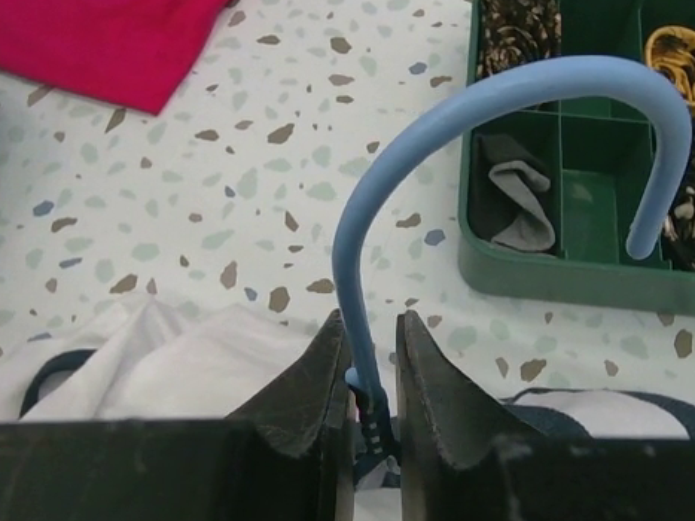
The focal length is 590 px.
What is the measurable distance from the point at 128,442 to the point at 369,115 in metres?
0.456

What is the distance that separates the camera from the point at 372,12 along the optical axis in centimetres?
51.6

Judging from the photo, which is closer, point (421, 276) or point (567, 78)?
point (567, 78)

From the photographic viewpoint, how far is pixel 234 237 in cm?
43.4

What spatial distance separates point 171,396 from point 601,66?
0.958 feet

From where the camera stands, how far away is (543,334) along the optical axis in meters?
0.391

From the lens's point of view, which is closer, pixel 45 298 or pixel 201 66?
pixel 45 298

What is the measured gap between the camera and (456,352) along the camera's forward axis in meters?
0.390

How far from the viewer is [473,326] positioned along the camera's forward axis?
0.396 metres

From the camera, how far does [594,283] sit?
0.348 metres

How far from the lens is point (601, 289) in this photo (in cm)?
35.6

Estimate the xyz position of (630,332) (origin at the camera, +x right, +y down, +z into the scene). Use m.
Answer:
(0.193, 0.049, 0.387)

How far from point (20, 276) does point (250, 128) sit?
0.657 ft

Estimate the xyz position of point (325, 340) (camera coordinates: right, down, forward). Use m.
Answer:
(-0.004, 0.016, 0.121)

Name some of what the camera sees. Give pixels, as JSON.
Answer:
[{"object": "hook", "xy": [490, 82]}]

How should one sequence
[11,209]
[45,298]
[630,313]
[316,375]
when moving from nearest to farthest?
[316,375] < [630,313] < [45,298] < [11,209]

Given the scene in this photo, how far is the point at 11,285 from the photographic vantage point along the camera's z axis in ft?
1.407

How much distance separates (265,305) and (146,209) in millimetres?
123
